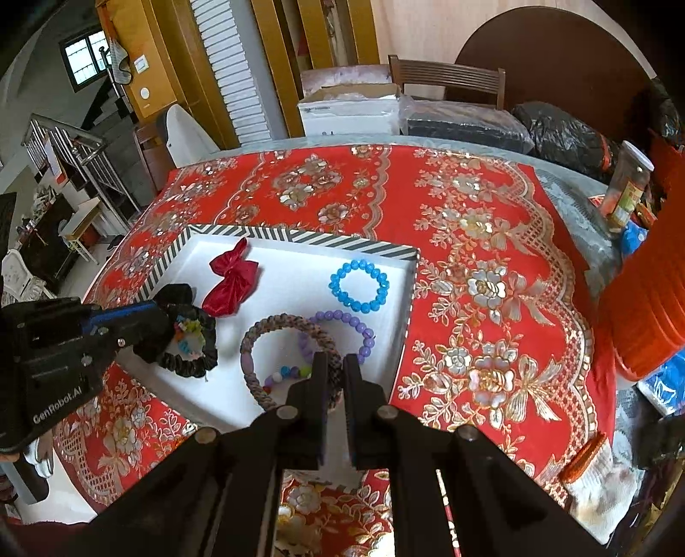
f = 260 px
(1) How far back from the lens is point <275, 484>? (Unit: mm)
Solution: Close to 53 millimeters.
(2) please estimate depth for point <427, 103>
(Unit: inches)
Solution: I'd say 22 inches.
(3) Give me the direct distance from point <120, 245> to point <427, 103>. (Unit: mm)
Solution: It comes to 873 millimeters.
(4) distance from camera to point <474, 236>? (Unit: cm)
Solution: Estimated at 30 centimeters.
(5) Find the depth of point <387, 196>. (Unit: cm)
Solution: Point <387, 196> sits about 36 centimeters away.
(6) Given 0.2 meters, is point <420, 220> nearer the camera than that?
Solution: Nope.
